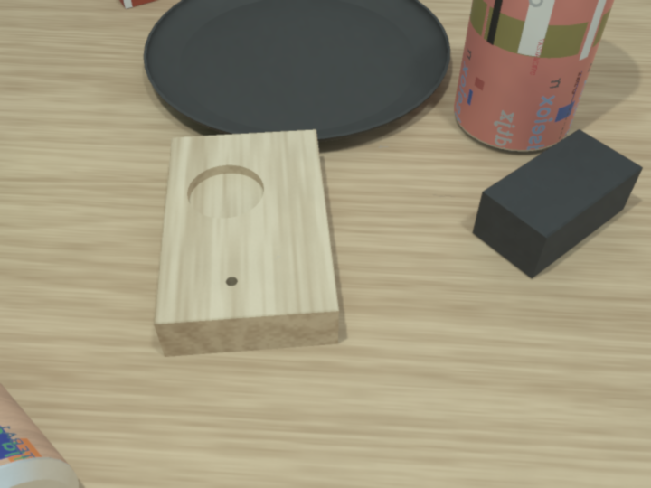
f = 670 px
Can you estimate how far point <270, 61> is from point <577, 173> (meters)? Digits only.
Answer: 0.20
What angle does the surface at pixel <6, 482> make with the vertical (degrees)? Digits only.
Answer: 34
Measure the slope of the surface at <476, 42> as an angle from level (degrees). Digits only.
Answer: 90
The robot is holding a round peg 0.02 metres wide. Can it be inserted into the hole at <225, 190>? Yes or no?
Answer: Yes.
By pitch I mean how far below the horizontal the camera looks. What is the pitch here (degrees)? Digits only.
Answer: 49
